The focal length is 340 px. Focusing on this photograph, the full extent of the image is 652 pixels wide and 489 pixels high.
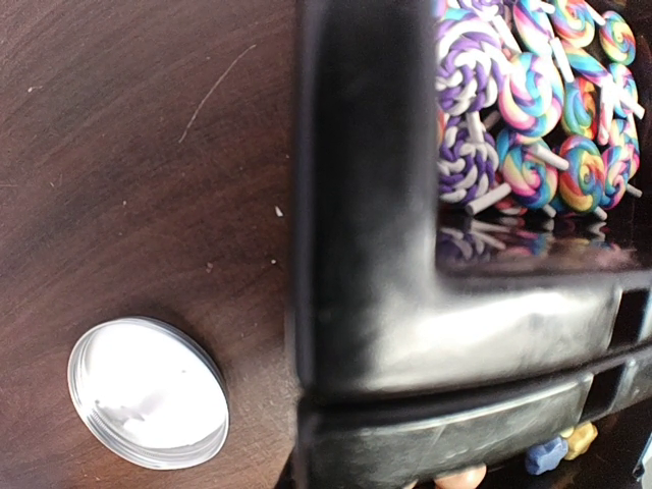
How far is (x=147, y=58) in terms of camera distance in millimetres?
125

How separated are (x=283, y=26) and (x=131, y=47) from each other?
7.4cm

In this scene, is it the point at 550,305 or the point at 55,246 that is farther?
the point at 55,246

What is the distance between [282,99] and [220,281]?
8.5cm

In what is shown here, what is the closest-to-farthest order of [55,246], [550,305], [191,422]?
[550,305]
[55,246]
[191,422]

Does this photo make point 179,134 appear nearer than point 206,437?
Yes

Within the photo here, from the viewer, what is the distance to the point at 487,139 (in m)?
0.09

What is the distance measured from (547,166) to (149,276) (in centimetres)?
16.4

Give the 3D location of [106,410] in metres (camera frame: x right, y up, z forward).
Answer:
(-0.125, -0.085, 0.147)

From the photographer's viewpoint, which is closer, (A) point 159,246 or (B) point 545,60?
(B) point 545,60

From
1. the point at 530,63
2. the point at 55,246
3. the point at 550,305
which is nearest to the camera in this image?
the point at 550,305

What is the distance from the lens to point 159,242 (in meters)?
0.14

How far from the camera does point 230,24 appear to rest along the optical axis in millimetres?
128

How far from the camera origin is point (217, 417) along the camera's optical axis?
0.509 feet

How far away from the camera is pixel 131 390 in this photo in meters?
0.15

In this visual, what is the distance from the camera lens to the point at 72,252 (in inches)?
5.23

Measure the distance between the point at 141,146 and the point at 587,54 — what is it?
0.612 ft

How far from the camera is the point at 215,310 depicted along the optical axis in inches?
5.81

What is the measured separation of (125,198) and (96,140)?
3.3cm

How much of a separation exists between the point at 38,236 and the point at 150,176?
7.3 cm

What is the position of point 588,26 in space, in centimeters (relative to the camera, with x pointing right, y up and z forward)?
(10.2, 9.2, 9.1)

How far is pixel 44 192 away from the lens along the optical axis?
12.6cm

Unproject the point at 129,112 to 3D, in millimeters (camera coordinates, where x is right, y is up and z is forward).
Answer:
(-93, 65, 128)
